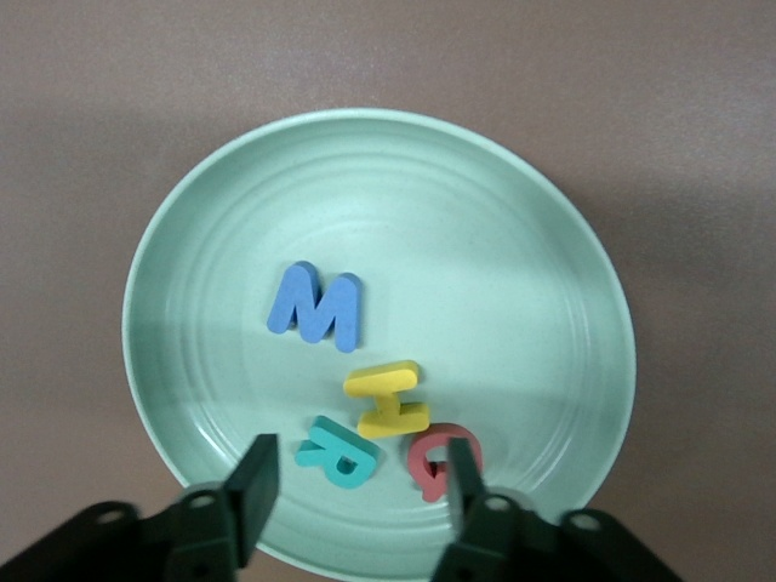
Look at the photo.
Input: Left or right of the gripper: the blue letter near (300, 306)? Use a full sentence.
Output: To bring the tool in line with the blue letter near (300, 306), nudge it left.
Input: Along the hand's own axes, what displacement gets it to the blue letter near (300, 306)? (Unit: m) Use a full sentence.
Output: Measured from the fingertips in the gripper frame, the blue letter near (300, 306) lies 0.027 m to the left, 0.056 m up and 0.033 m forward.
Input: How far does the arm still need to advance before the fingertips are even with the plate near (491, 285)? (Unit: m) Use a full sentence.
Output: Measured along the approach axis, the fingertips are short of the plate near (491, 285) by 0.027 m.
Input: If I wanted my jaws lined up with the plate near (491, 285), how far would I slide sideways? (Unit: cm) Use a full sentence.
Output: I need to move sideways to line up with the plate near (491, 285), and the move is 5.0 cm to the right.
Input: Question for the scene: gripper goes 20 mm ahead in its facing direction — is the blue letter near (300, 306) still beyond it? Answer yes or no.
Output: Yes.
